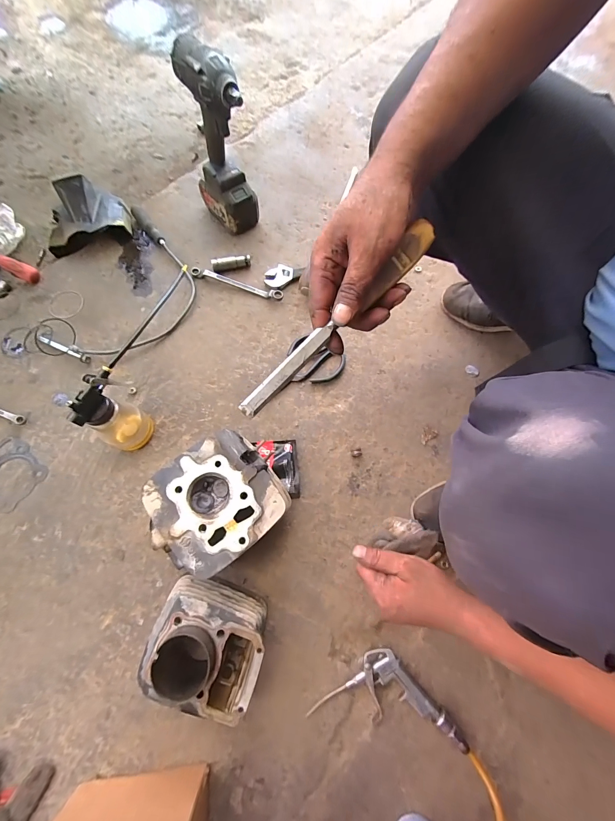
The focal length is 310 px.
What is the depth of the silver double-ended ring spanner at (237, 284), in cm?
61.7
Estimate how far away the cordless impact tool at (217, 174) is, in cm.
56.5
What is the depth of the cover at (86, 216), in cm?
63.4
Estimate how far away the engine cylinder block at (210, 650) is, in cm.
40.9
